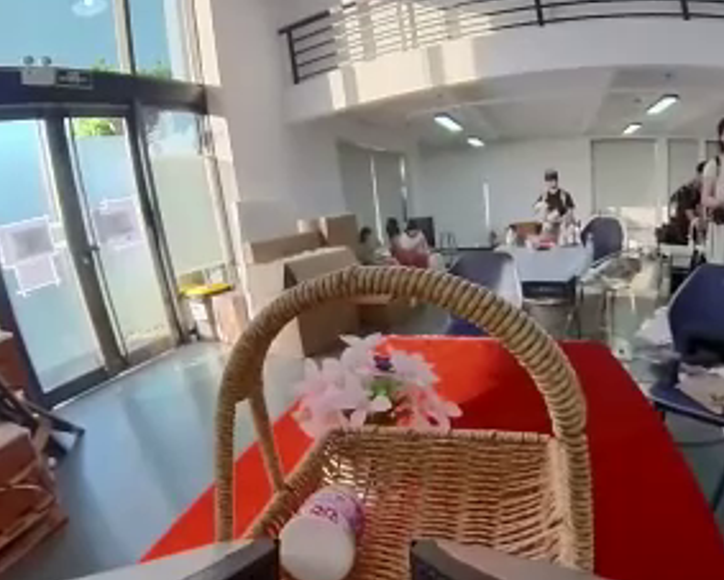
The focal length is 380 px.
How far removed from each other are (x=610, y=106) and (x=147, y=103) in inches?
222.63

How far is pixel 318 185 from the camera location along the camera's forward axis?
5.33 meters

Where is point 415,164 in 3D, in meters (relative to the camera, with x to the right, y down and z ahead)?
(1.130, -2.665, 8.163)

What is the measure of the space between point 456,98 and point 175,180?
10.892 feet

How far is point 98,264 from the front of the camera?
2.96 metres

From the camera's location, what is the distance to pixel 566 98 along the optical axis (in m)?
4.50

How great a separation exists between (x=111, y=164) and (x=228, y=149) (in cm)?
124.5

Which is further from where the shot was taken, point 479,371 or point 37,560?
point 37,560

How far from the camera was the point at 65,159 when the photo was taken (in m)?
2.69

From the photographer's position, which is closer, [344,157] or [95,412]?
[95,412]

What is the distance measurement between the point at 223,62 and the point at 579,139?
6.03 m

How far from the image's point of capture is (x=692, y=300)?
1.24 meters

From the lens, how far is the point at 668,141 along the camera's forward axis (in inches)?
241.99

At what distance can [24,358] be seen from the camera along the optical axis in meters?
2.35

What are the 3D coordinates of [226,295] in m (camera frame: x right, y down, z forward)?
(-1.273, 0.029, 3.539)

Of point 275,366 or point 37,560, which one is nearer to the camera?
point 37,560

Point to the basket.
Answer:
[446, 517]

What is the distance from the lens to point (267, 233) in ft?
11.47
